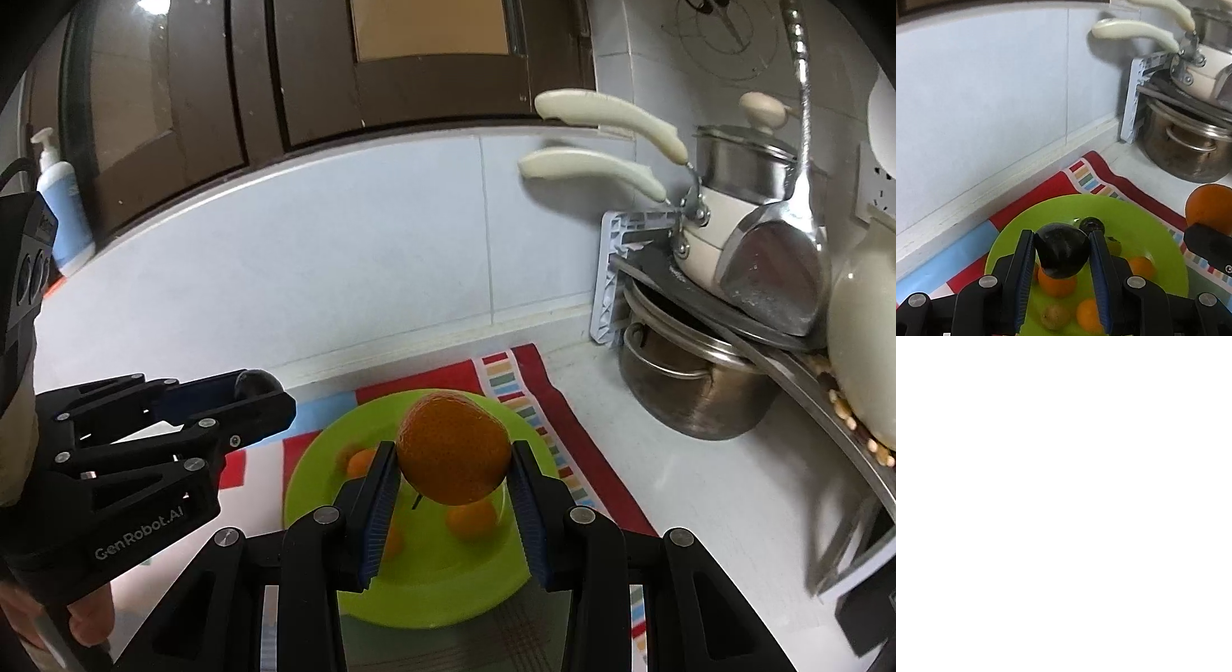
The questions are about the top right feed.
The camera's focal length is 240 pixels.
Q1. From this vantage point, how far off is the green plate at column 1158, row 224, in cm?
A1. 28.1 cm

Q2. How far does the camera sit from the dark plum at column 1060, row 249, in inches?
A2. 4.2 in

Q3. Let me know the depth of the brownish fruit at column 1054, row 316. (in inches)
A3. 7.6 in

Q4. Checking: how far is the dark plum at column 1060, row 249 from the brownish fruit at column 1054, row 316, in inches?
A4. 5.1 in

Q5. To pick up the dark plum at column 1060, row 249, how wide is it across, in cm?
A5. 2.5 cm

